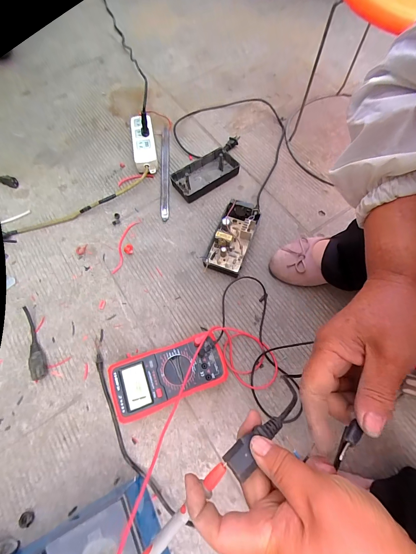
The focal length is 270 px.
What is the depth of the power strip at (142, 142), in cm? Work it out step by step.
Edge pixels: (135, 115), (143, 172)
Real size ≈ 14.5 cm
Apparent size = √((143 - 135)² + (172 - 115)²) = 58 px
Distance = focal length · real size / apparent size = 270 · 14.5 / 58 = 67.5 cm
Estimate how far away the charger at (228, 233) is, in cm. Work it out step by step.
Edge pixels: (245, 202), (219, 271)
Real size ≈ 15.2 cm
Apparent size = √((245 - 219)² + (271 - 202)²) = 74 px
Distance = focal length · real size / apparent size = 270 · 15.2 / 74 = 55.5 cm
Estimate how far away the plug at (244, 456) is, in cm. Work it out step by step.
Edge pixels: (280, 418), (232, 472)
Real size ≈ 6.1 cm
Apparent size = √((280 - 232)² + (472 - 418)²) = 72 px
Distance = focal length · real size / apparent size = 270 · 6.1 / 72 = 22.9 cm
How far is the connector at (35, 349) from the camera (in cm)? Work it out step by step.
Edge pixels: (25, 305), (40, 380)
Real size ≈ 14.2 cm
Apparent size = √((40 - 25)² + (380 - 305)²) = 76 px
Distance = focal length · real size / apparent size = 270 · 14.2 / 76 = 50.4 cm
